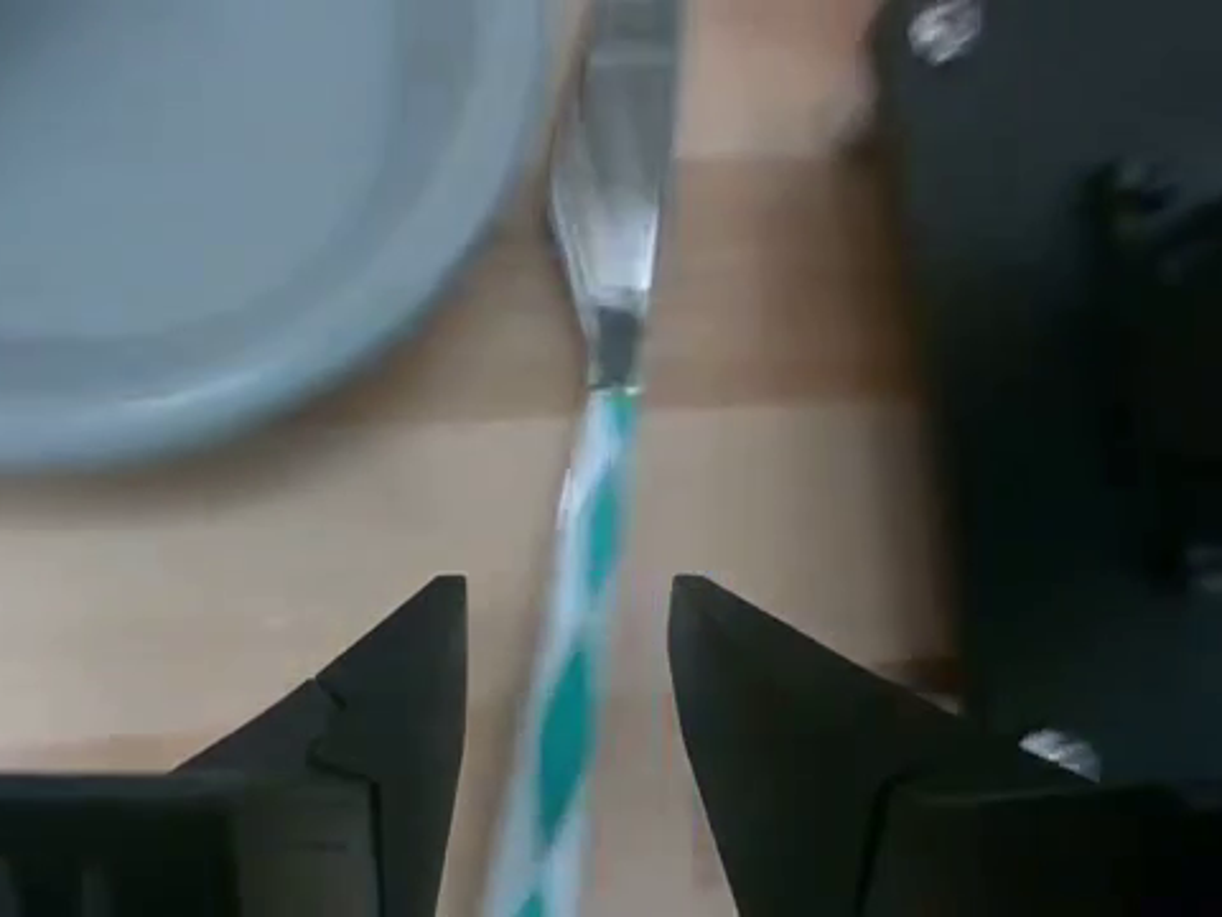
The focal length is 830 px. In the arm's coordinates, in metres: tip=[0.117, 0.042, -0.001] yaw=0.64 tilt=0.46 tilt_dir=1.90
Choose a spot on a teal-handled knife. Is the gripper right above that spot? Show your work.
Teal-handled knife: pixel (617, 131)
Where the gripper would land: (542, 591)
Error right in the picture ≈ 0.012 m
Error up in the picture ≈ 0.073 m
Picture right, in the arm's axes = (cos(yaw), sin(yaw)) = (cos(0.64), sin(0.64)) = (0.802, 0.597)
Picture up, in the arm's axes = (-sin(yaw), cos(yaw)) = (-0.597, 0.802)
Move = error right * picture right + error up * picture up = 0.012 * (0.802, 0.597) + 0.073 * (-0.597, 0.802) = (-0.034, 0.066) m
Target = tip + move = (0.117, 0.042) + (-0.034, 0.066) = (0.083, 0.108) m
Distance to move = sqrt((-0.034)^2 + 0.066^2) = 0.074 m
Lined up (within 0.02 m)? 0.074 >= 0.02, so no
